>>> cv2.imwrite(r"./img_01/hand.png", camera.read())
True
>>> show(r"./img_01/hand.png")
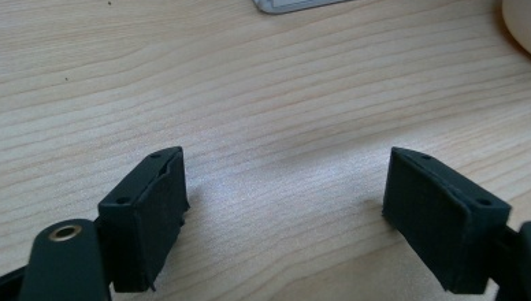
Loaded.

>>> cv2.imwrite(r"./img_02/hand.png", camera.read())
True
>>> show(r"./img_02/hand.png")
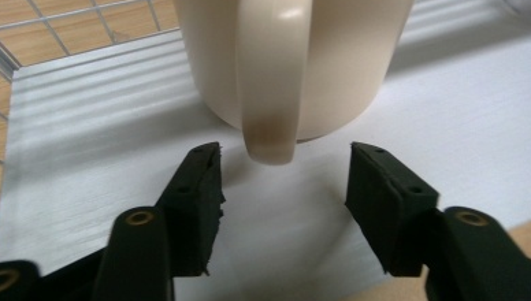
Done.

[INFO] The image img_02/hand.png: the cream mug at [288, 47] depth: 5 centimetres
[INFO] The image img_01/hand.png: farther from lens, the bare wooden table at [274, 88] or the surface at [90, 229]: the bare wooden table at [274, 88]
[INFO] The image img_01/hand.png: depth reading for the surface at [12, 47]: 14 centimetres
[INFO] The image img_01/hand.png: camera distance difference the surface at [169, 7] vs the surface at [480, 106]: 3 centimetres
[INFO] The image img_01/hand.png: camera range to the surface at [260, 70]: 14 centimetres
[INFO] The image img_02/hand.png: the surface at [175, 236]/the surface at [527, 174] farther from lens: the surface at [527, 174]
